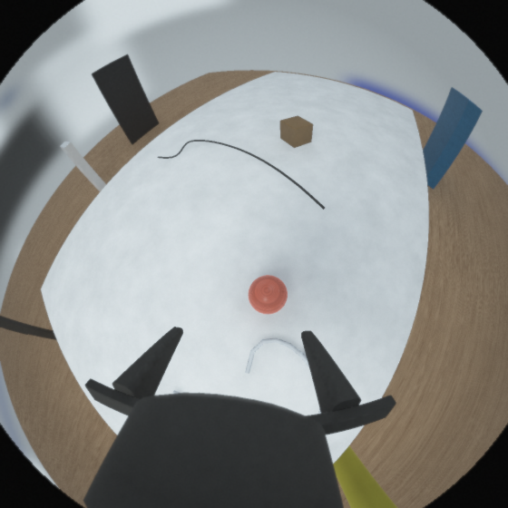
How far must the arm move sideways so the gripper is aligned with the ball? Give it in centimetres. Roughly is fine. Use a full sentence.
To line the gripper up with the ball, it needs to move 2 cm right.

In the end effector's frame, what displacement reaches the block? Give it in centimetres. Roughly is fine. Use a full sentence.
From the current fingertip position, the block is reached by moving 8 cm right, 23 cm up and 21 cm forward.

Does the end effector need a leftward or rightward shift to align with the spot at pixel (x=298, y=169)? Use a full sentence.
To bring the tool in line with the spot at pixel (x=298, y=169), nudge it right.

